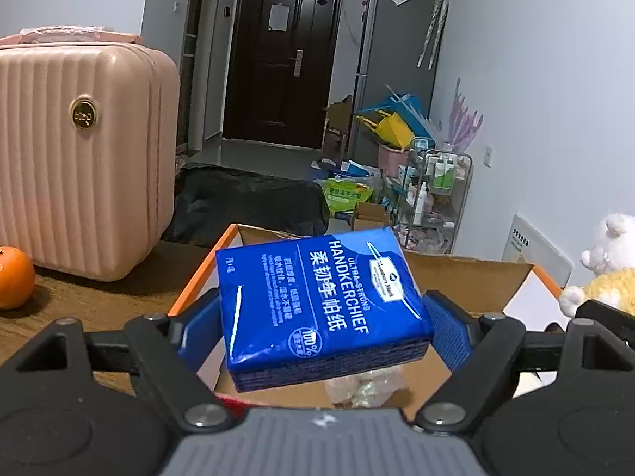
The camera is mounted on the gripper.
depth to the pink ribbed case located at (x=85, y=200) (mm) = 327
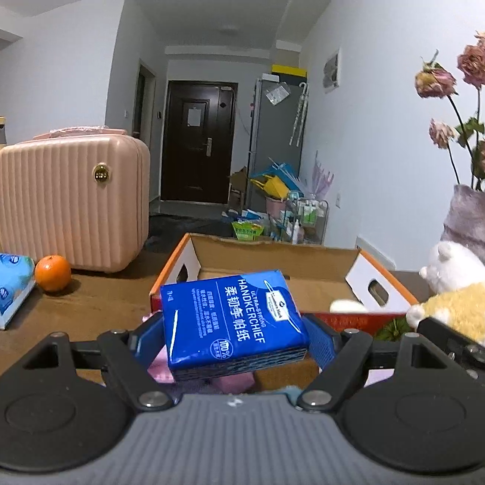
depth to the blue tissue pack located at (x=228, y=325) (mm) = 134
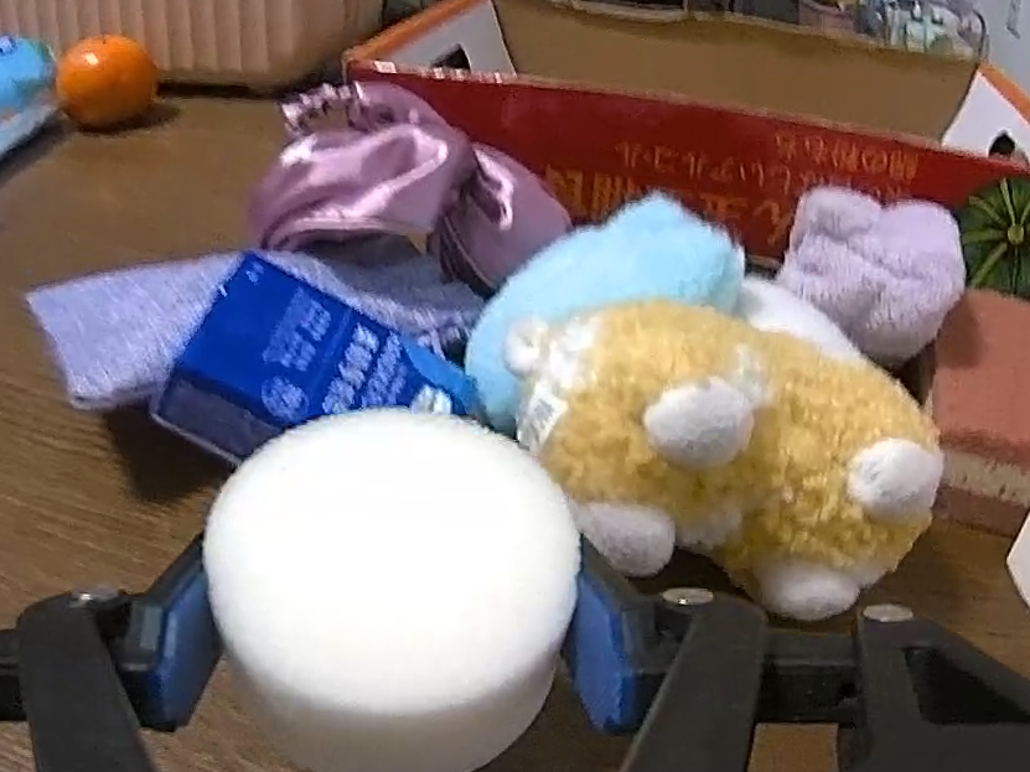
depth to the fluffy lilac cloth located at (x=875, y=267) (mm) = 244
